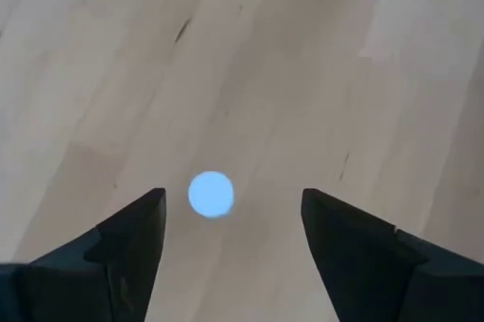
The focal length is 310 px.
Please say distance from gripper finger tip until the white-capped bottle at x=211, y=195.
About 6.8 cm.
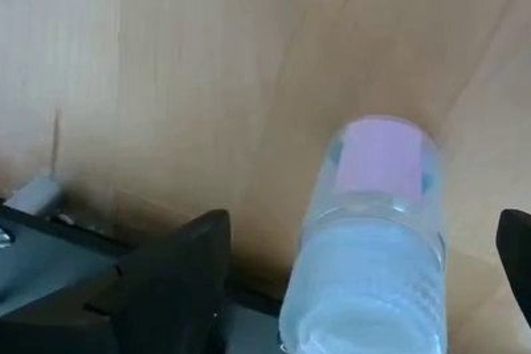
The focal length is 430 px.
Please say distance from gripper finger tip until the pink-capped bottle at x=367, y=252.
About 3.0 cm.
